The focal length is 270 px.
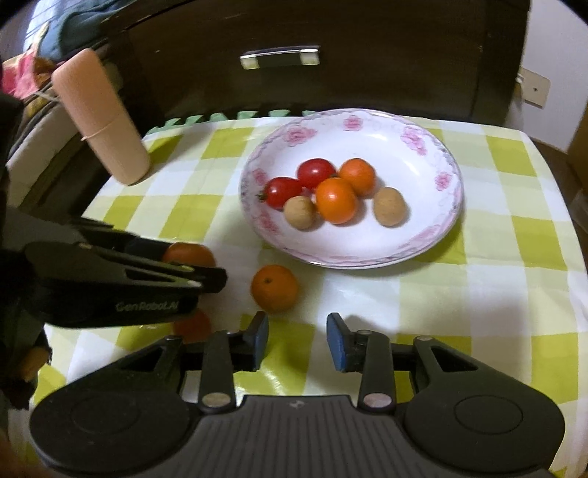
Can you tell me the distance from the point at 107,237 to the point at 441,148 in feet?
0.906

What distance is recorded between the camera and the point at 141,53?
0.270m

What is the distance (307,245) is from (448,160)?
14.2cm

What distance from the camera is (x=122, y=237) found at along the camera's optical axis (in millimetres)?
169

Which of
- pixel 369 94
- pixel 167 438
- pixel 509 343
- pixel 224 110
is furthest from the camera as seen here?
pixel 224 110

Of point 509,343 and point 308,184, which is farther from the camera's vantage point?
point 308,184

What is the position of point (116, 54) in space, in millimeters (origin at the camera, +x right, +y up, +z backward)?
(-280, 313, -268)

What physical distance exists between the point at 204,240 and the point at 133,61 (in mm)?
328

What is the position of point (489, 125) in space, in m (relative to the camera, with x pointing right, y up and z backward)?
(0.235, 0.158, -0.243)

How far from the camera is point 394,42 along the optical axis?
20.9 cm

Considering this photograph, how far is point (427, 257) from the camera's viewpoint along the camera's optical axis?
19.4 centimetres

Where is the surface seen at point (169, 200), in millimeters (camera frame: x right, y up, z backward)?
(-139, 60, -275)

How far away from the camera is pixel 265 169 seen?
0.793 ft

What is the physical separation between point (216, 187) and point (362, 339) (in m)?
0.229

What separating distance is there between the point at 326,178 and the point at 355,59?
0.531ft

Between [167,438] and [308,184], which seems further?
[308,184]

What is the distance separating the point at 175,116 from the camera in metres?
0.370

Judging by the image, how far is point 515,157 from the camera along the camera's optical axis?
0.218m

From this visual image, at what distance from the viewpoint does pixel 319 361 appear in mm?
173

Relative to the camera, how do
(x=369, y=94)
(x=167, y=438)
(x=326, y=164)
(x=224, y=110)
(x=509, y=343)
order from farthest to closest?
(x=224, y=110) → (x=369, y=94) → (x=326, y=164) → (x=509, y=343) → (x=167, y=438)

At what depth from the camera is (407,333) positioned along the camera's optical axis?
0.558ft

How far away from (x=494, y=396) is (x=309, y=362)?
0.136m
